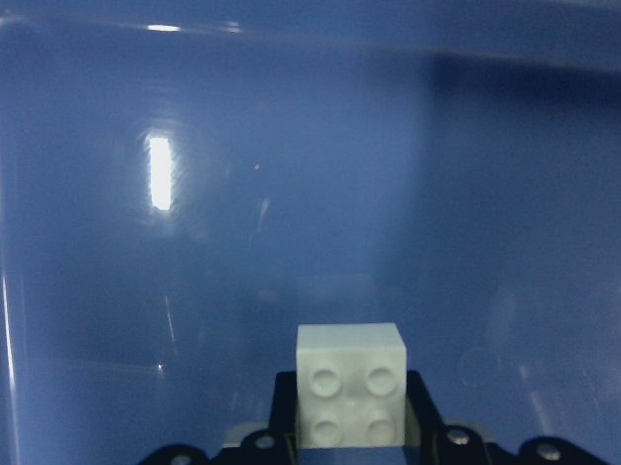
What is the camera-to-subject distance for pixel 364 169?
0.154m

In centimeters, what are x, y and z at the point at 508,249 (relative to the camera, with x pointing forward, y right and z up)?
(16.3, 7.0, -0.6)

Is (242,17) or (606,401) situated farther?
(606,401)

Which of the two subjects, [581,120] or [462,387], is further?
[462,387]

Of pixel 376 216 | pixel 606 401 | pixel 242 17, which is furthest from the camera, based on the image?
pixel 606 401

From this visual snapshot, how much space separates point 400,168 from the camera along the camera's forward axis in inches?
6.09

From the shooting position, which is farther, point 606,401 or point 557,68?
point 606,401

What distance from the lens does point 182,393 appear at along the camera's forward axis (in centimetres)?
17.2

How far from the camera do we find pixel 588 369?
175 mm

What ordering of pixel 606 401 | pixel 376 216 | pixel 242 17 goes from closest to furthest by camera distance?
pixel 242 17, pixel 376 216, pixel 606 401

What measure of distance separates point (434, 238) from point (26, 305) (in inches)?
5.73

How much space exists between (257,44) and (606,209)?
0.131 m

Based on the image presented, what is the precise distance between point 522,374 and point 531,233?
0.181 feet

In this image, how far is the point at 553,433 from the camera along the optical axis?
18.1 centimetres

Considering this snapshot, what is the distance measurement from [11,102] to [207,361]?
0.355 feet

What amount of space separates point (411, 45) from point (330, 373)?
0.344 feet

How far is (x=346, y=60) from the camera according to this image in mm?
146

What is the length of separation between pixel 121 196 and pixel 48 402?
0.277 ft

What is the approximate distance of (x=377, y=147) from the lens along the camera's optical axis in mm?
153

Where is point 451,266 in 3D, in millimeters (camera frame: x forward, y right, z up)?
(163, 50, -12)

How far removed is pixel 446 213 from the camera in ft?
0.521

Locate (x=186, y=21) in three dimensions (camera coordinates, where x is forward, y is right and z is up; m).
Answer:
(0.140, -0.038, 0.064)

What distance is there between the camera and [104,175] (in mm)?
152
